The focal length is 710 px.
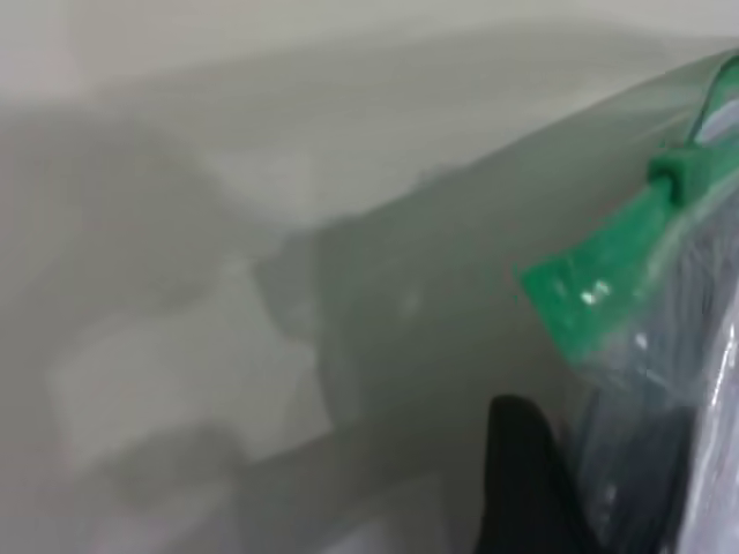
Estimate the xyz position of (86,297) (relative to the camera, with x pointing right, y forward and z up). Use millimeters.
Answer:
(-46, 113, -2)

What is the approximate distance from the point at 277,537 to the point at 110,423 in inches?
1.56

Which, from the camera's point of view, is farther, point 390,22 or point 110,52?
point 390,22

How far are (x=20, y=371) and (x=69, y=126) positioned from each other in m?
0.04

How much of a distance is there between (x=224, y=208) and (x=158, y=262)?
0.02 m

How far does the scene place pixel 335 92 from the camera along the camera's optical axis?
0.467ft

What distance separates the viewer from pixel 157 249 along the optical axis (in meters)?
0.12

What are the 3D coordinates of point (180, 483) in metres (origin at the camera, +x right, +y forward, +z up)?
(-0.034, 0.122, -0.034)

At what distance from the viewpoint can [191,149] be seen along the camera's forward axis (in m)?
0.12

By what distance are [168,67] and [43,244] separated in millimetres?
37

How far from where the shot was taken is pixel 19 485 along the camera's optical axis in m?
0.11

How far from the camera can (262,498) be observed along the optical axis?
13.2 centimetres

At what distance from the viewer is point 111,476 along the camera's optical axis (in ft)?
0.38

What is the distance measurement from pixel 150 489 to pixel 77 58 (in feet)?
0.23

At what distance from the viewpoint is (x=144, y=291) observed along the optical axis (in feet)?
0.39

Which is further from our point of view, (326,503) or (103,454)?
(326,503)

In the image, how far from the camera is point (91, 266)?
0.372 feet

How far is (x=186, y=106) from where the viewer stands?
124 mm

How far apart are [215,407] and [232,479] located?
14 millimetres

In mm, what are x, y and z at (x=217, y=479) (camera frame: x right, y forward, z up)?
(-28, 127, -35)
